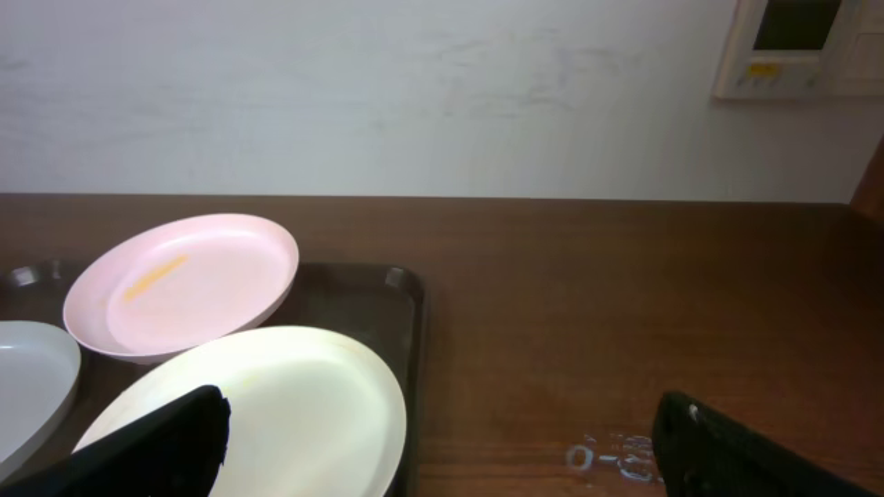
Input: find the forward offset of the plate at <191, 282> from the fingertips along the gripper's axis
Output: 29.4 centimetres
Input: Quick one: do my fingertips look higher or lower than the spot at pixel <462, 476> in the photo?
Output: higher
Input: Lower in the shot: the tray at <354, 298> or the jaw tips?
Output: the jaw tips
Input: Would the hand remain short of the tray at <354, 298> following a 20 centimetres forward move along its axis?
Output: yes
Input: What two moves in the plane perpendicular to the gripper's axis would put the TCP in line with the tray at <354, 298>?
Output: 7.9 centimetres left / 14.5 centimetres down
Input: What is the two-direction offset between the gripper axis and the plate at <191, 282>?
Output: 23.4 centimetres left / 13.4 centimetres down
